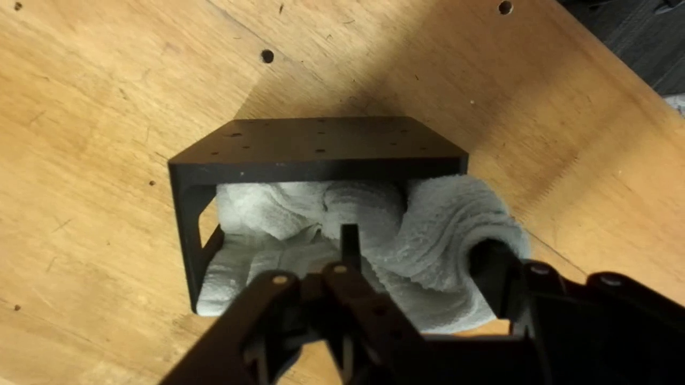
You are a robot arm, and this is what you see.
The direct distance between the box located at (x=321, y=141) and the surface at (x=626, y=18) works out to 131.2 cm.
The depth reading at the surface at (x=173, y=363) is 36.2 cm.
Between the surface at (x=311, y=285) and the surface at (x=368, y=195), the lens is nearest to the surface at (x=311, y=285).
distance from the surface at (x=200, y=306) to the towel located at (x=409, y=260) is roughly 10.1 cm
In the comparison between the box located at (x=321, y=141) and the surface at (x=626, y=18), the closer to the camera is the box located at (x=321, y=141).
